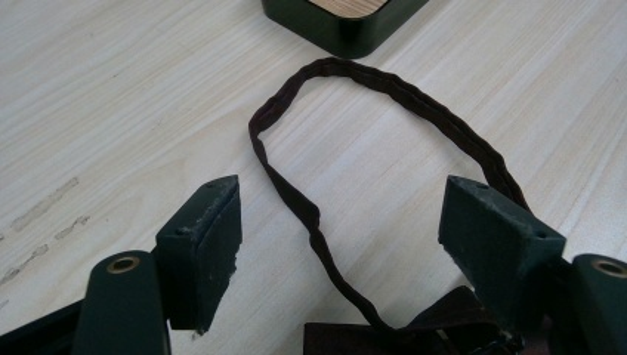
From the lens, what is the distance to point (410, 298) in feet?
0.463

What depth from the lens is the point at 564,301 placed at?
0.209ft

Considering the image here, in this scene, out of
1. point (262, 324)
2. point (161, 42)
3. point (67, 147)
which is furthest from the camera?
point (161, 42)

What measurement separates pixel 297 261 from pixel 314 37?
144 millimetres

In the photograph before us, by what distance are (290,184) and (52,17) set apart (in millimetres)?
244

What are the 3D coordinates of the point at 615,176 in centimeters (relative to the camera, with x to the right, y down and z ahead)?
(15.1, -0.1, 15.9)

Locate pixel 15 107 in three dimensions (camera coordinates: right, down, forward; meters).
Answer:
(-0.195, -0.046, 0.209)

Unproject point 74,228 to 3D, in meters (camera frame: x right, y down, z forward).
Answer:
(-0.125, 0.027, 0.166)

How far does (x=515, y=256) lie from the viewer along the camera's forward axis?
0.070 metres

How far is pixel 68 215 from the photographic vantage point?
0.170m

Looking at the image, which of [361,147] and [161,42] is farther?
[161,42]

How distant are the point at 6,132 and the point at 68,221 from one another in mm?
86

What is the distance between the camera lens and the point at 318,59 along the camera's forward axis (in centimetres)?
19.9

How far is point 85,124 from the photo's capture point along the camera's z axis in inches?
7.77

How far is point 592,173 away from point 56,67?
335 mm

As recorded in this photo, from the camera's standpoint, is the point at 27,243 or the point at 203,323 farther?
the point at 27,243

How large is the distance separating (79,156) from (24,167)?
0.032 metres

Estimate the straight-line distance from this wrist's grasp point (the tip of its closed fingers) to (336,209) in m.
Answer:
0.049

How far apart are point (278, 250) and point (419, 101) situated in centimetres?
11.4

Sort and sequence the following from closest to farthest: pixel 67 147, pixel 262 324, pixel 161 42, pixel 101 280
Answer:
pixel 101 280, pixel 262 324, pixel 67 147, pixel 161 42

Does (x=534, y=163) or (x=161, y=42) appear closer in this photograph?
(x=534, y=163)

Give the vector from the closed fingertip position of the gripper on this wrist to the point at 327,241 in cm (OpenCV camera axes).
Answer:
(-0.3, 2.3, 4.1)

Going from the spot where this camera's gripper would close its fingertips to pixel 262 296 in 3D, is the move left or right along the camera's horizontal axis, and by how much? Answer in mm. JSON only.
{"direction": "left", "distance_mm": 33}

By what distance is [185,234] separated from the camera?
67 millimetres

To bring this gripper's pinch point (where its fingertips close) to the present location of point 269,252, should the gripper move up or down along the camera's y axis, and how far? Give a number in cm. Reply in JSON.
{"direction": "down", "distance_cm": 2.8}

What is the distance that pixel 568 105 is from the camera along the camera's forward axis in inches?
7.09

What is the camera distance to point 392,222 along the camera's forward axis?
157mm
